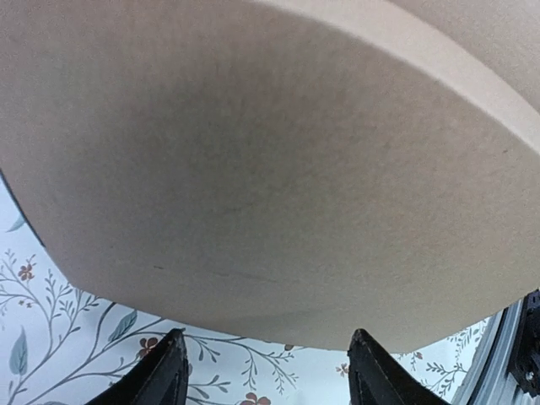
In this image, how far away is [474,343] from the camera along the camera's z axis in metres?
0.220

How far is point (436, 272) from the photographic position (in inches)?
3.66

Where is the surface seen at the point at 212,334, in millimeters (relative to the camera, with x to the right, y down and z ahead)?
(-36, 88, 170)

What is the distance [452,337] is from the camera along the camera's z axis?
219 millimetres

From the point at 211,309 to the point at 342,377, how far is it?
11.4cm

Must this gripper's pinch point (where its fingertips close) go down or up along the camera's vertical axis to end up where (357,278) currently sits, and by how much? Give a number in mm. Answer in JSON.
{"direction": "up", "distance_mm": 23}

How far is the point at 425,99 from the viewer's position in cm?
4.6

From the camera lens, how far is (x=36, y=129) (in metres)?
0.060

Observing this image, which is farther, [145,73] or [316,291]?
[316,291]

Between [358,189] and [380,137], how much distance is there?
0.051 feet

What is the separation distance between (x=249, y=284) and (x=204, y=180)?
57 millimetres

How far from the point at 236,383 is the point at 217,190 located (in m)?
0.143

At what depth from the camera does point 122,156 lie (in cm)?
6.5

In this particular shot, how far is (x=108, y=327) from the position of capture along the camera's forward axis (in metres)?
0.149

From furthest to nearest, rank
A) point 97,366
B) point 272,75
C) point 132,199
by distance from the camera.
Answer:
point 97,366
point 132,199
point 272,75

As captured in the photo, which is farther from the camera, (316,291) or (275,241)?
(316,291)

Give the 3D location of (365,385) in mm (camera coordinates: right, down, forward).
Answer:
(32, 61, 76)

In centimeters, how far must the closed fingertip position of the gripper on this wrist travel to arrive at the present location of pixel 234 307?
4.3

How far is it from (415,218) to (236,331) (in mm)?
135

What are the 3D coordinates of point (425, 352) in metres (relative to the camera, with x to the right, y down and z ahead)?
(0.139, 0.135, 0.202)

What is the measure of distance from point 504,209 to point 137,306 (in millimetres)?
187

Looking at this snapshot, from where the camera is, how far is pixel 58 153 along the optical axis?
0.066 meters

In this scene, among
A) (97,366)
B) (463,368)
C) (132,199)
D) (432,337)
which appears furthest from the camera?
(463,368)

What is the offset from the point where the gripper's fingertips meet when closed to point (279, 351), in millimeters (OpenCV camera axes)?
(8, 51, 83)

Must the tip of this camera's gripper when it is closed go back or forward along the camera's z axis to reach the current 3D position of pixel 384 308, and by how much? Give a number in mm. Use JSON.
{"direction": "forward", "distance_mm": 27}

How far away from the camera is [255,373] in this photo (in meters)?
0.161

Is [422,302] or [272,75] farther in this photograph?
[422,302]
